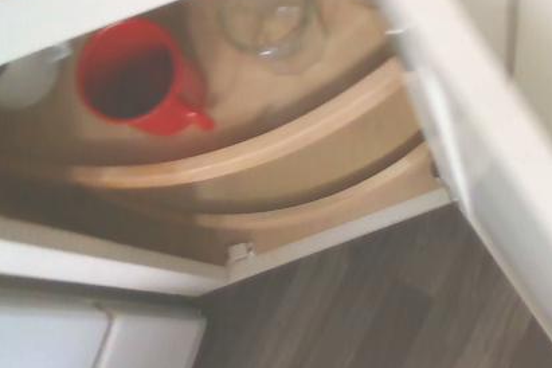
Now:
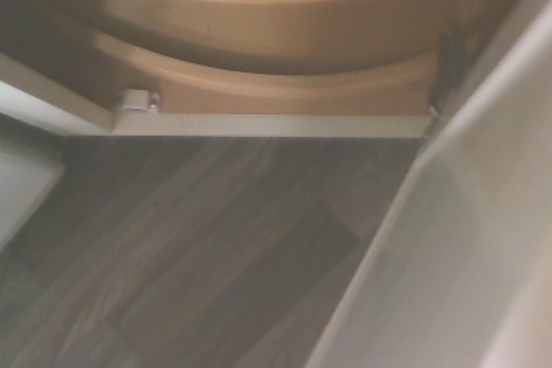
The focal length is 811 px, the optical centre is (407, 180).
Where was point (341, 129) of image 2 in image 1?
[386, 219]
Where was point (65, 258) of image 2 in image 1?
out of view
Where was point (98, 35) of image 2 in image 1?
[197, 216]
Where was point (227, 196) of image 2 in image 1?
[326, 300]
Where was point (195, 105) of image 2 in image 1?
[278, 240]
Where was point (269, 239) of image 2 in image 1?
[367, 321]
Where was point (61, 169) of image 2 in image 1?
[204, 322]
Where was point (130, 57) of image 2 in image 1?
[224, 223]
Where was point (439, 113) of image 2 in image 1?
[446, 181]
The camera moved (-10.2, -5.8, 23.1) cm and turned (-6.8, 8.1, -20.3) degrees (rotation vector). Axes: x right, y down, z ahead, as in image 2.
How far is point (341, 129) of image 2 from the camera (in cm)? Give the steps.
Match in image 1: (386, 219)
Lens distortion: small
Without the rotation = (386, 219) rotated by (6.8, -8.1, 20.3) degrees = (277, 94)
Disparity in x = 277 − 341 = -64 px
Pixels from centre = 277 − 407 = -130 px
Depth = (focal length × move right − pixels from centre × move ahead) / disparity = (811 × (-10.2) − (-130) × 23.1) / (-64) = (-8272.2 − (-3003)) / (-64) = -5269.2 / (-64) = 82.3 cm
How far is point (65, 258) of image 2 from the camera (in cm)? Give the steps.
Match in image 1: out of view, so can't triangulate
Depth ≈ 87.6 cm
